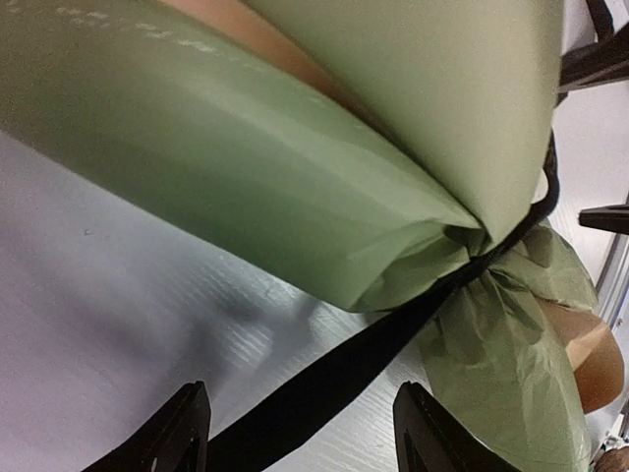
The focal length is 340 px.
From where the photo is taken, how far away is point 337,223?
7.4 cm

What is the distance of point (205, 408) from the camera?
92 millimetres

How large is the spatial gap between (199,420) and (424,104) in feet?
0.331

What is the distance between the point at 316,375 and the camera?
0.103m

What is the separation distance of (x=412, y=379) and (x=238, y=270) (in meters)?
0.101

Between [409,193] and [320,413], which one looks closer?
[409,193]

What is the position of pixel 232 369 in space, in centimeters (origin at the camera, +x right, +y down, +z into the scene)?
(-2.6, 5.0, 11.1)

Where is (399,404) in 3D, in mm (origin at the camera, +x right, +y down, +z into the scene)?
(30, 55, 93)

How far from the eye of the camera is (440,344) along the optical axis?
0.107 m

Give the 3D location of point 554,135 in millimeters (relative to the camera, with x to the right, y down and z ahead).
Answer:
(165, -63, 173)

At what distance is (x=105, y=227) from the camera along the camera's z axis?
0.298 ft

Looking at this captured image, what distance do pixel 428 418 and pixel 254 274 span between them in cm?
7.0

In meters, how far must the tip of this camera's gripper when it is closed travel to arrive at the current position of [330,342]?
0.034

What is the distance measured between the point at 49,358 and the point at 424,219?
0.409 ft

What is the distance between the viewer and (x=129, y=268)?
0.311 ft

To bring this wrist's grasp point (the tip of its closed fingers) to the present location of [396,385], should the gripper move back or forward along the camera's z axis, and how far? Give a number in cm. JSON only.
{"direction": "forward", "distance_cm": 4.9}

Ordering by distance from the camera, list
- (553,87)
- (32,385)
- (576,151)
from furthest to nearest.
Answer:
(576,151) > (32,385) > (553,87)

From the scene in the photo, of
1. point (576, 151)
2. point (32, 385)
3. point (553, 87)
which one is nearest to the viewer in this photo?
point (553, 87)

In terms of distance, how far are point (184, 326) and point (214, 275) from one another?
21 millimetres

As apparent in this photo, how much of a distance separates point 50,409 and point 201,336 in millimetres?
70

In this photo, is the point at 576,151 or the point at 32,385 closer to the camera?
the point at 32,385

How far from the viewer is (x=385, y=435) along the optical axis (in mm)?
145

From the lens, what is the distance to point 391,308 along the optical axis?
101 millimetres

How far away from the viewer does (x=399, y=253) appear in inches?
3.39

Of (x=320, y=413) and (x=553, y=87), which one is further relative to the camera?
(x=320, y=413)

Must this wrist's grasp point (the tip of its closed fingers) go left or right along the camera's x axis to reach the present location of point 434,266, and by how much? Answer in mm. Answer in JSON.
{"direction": "right", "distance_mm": 37}

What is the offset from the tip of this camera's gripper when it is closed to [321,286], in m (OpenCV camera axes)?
(0.004, -0.036, 0.000)
